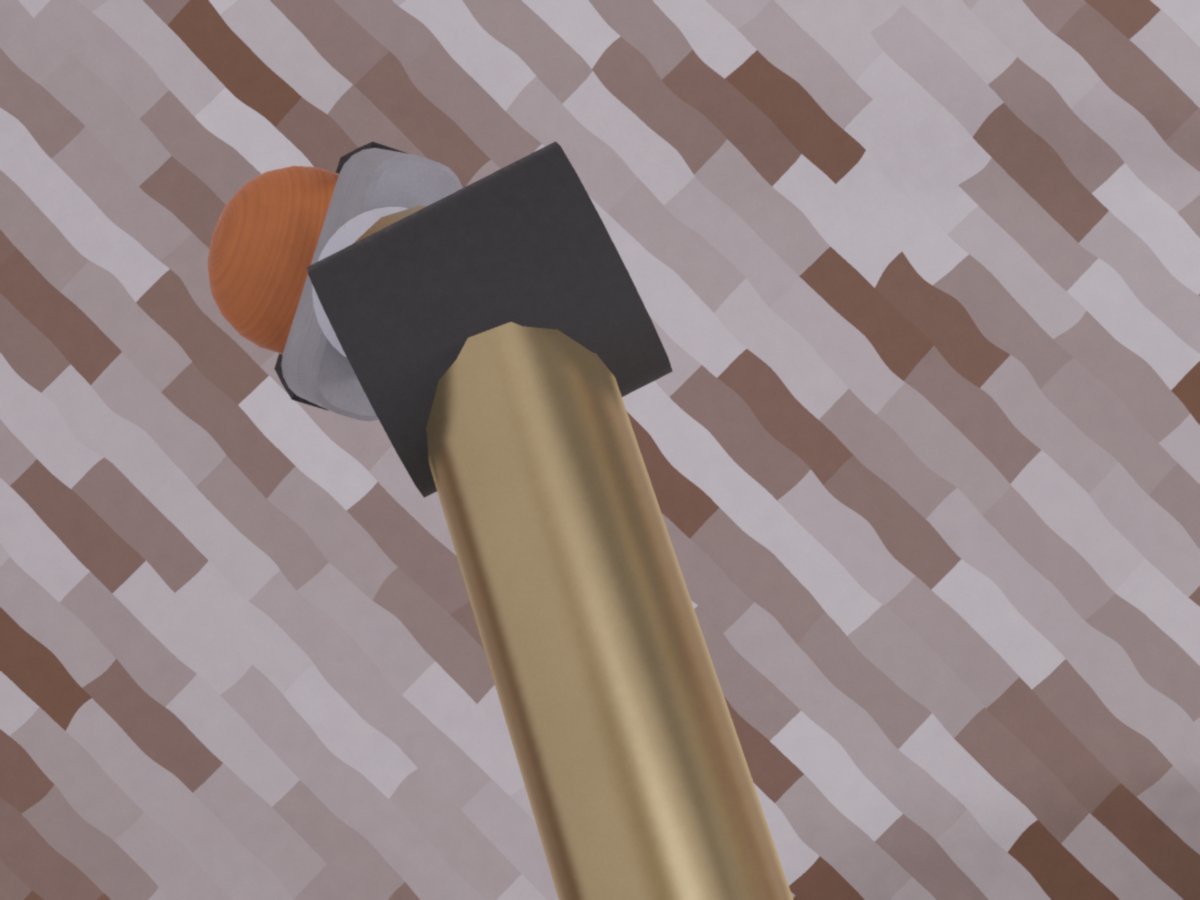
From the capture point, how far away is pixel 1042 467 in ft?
4.874

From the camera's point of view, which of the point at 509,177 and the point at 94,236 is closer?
the point at 509,177

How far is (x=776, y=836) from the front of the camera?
1.481 meters

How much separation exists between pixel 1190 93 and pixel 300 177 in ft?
1.443

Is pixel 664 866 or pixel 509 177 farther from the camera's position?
pixel 509 177

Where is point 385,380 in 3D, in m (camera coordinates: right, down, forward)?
(-0.066, -0.021, 1.045)

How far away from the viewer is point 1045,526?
1.485 meters

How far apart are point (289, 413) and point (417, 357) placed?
0.450 meters

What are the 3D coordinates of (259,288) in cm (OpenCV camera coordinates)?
(-12.5, -5.9, 124.9)

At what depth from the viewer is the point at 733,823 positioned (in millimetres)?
953

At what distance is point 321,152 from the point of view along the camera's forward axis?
1.491m

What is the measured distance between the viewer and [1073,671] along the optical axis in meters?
1.483

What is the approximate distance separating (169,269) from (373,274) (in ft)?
1.481

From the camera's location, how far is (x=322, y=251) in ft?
3.851

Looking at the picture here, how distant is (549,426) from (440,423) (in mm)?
39

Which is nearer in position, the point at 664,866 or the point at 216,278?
the point at 664,866

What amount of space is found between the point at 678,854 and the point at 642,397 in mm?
563

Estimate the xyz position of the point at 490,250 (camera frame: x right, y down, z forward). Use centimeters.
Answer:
(-3.4, -6.2, 104.9)

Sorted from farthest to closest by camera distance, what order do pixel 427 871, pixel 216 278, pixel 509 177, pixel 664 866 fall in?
pixel 427 871 → pixel 216 278 → pixel 509 177 → pixel 664 866

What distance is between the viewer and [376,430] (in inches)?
58.54

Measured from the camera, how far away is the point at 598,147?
1491 millimetres

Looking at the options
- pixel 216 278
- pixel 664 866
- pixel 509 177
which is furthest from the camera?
pixel 216 278
